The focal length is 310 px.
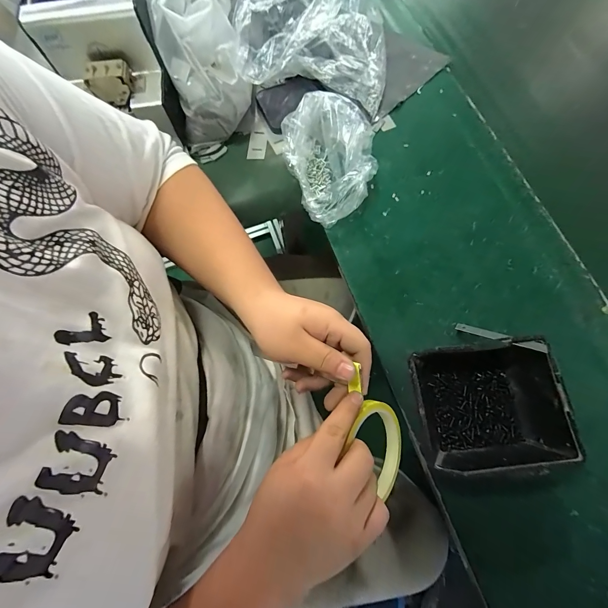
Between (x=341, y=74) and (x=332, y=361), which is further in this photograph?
(x=341, y=74)

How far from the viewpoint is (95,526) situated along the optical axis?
0.572 feet

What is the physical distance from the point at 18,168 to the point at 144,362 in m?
0.14

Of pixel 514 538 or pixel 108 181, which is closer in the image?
pixel 108 181

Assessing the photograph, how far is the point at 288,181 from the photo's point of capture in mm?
431

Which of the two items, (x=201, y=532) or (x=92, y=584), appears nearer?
(x=92, y=584)

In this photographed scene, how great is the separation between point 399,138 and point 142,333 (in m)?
0.44

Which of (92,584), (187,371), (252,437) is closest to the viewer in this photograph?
(92,584)

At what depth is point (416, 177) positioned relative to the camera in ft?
1.44

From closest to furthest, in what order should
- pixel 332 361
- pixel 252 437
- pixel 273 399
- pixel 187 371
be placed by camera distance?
pixel 332 361, pixel 187 371, pixel 252 437, pixel 273 399

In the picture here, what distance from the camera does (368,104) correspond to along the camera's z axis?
46.6 cm

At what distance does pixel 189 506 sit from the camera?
0.28 metres

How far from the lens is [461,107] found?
0.47 metres

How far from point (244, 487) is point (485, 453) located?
262 millimetres

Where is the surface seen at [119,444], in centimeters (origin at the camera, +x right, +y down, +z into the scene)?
(-11.5, 8.7, 19.3)

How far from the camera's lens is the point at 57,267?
0.621 ft

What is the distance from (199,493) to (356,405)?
0.564ft

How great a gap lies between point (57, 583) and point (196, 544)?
167 mm

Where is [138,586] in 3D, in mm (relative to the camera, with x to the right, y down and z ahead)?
(-110, 189, 208)

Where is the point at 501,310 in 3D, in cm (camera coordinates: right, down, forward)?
(24.3, 0.8, 38.1)

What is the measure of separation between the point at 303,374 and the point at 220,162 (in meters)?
0.32

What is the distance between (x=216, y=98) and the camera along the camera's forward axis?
0.39m

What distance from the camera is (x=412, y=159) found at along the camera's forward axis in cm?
44.9
